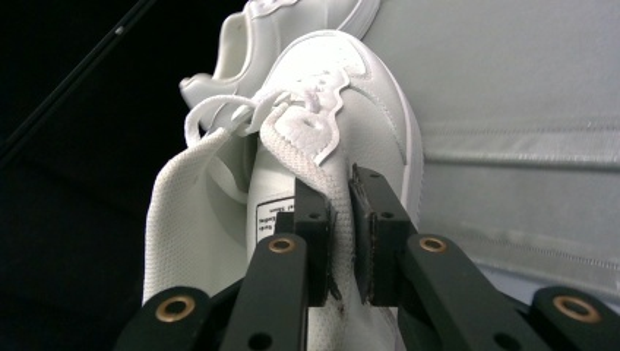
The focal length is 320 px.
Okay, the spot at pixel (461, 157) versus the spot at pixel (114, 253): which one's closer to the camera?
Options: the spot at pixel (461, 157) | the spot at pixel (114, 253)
the spot at pixel (461, 157)

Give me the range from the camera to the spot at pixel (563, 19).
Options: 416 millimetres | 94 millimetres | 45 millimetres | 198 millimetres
198 millimetres

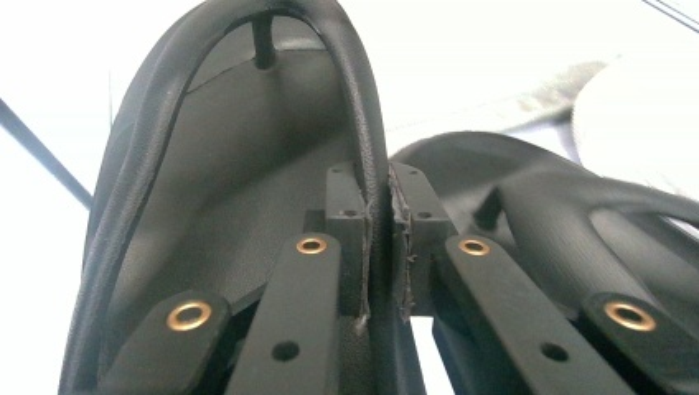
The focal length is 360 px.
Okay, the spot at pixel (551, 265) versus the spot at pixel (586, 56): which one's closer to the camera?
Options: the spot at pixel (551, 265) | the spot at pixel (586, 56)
the spot at pixel (551, 265)

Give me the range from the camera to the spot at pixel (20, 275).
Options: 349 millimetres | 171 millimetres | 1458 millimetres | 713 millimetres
171 millimetres

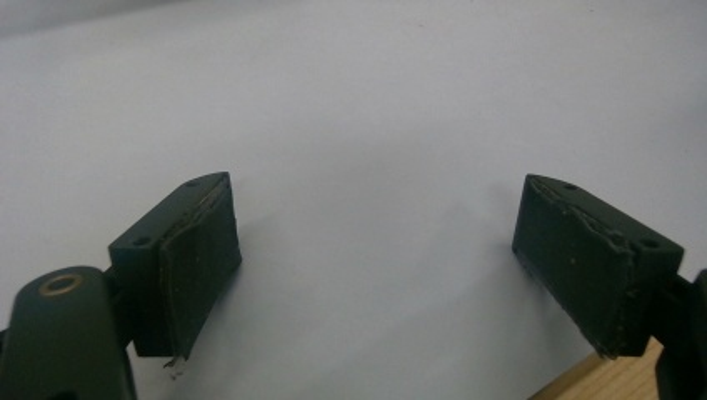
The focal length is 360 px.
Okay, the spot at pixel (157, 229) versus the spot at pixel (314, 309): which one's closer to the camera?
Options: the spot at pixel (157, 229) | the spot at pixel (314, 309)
the spot at pixel (157, 229)

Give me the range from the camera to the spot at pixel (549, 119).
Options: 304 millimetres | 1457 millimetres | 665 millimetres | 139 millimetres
139 millimetres

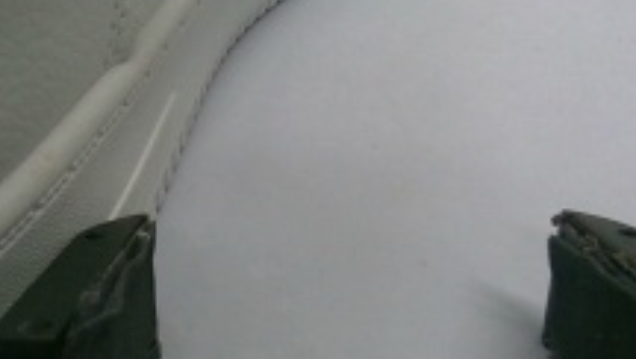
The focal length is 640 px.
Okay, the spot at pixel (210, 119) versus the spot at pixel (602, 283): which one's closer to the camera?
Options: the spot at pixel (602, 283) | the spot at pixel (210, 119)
the spot at pixel (602, 283)

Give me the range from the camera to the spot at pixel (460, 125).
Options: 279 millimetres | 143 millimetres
143 millimetres

